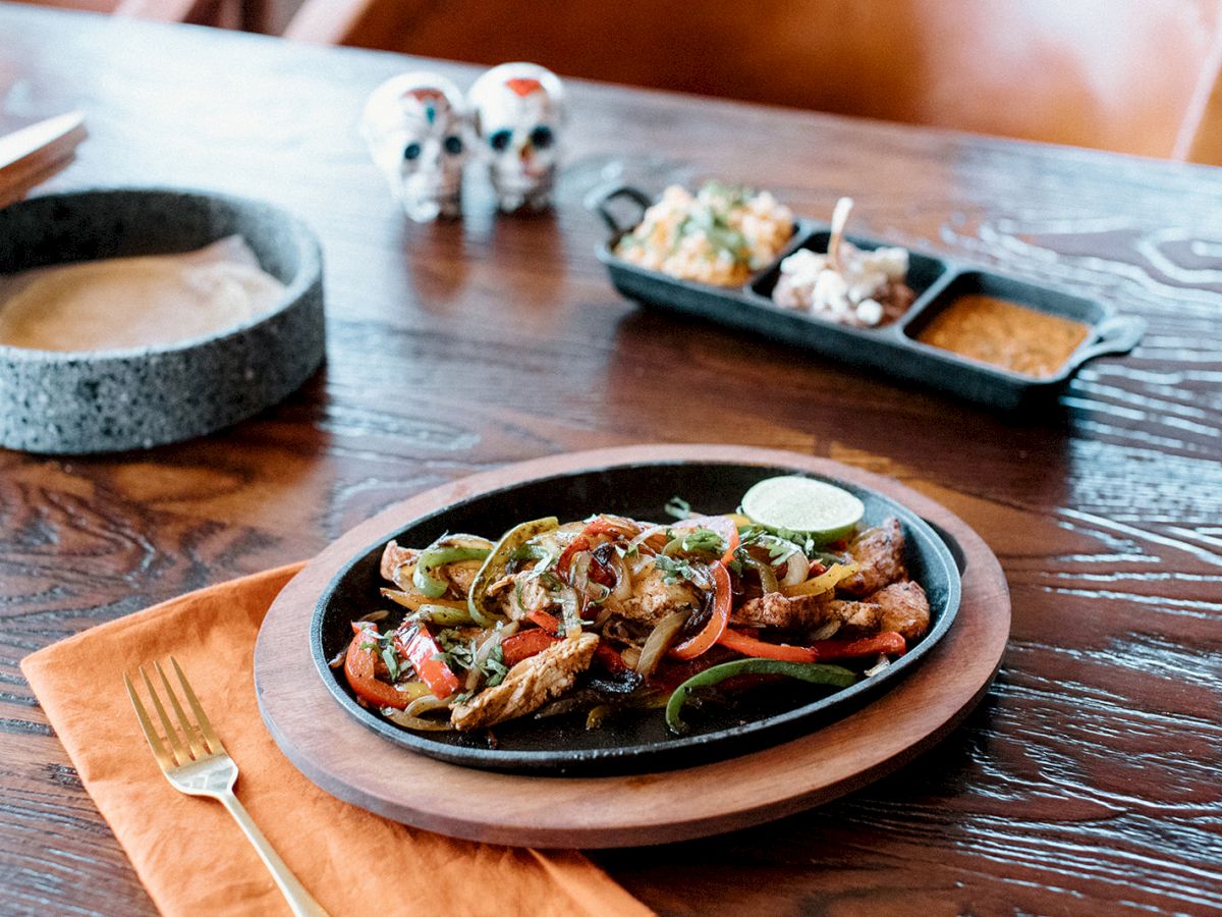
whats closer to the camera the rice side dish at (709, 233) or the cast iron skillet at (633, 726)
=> The cast iron skillet is nearer the lens.
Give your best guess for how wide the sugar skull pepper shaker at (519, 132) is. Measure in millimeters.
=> About 51 mm, judging by the image.
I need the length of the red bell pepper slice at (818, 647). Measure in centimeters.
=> About 7 cm.
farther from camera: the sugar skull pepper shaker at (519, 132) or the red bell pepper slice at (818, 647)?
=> I think the sugar skull pepper shaker.
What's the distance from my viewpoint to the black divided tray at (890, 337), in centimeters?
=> It's about 82 cm away.
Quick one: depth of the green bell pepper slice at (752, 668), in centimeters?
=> 61 cm, roughly.
